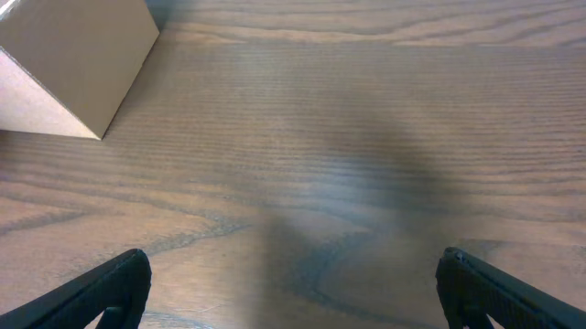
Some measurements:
1. Need to know if point <250, 29> is further from the camera than point <321, 151>. Answer yes or no.
Yes
2. How far is point <255, 117> beyond point <382, 262> as seen from the camera? Answer in cm.
About 6.1 centimeters
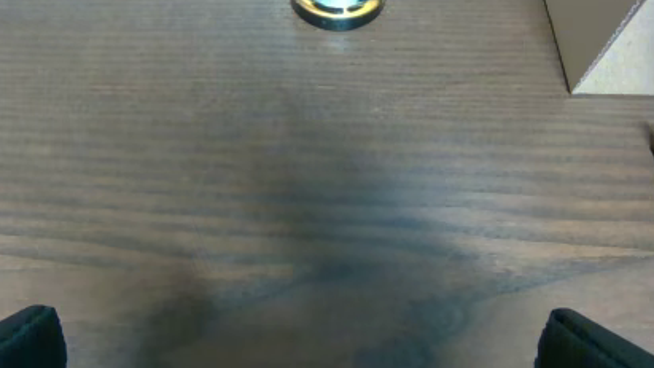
3. Need to know if point <484, 185> is further from the camera than point <484, 23>. Answer yes or no.
No
4. How far is point <201, 96> beyond point <67, 252> as seen from the camera? Answer in cm.
About 3.2 centimeters
